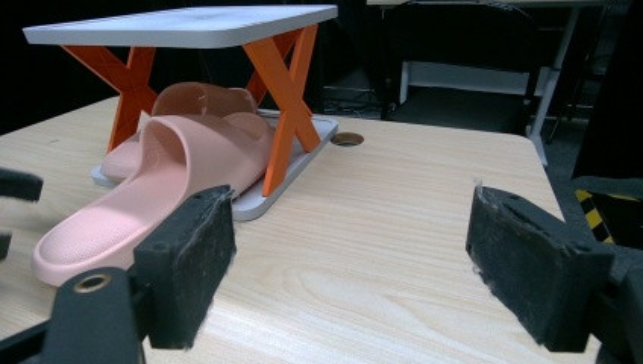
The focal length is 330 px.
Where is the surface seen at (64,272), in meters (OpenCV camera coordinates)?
(-0.183, 0.065, 0.234)

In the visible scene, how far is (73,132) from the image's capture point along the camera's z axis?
0.542 metres

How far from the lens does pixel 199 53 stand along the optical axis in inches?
66.35

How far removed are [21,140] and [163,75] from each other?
111.6 centimetres

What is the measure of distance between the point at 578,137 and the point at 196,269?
2.508 m

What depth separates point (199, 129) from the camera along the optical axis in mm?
301

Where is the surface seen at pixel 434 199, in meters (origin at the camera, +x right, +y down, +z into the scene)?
(0.120, 0.019, 0.347)

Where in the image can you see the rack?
[182, 23]

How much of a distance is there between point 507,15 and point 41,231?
41.45 inches

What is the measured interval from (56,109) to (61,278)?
1.031 metres

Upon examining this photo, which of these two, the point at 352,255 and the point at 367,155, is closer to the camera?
the point at 352,255

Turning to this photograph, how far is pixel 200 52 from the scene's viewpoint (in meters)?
1.694

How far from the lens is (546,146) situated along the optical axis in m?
1.904

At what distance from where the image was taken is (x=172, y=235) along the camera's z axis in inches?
2.67

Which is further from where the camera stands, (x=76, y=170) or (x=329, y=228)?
(x=76, y=170)

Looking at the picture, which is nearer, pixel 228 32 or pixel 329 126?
pixel 228 32

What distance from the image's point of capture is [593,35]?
1.796 meters

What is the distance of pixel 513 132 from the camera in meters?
1.004
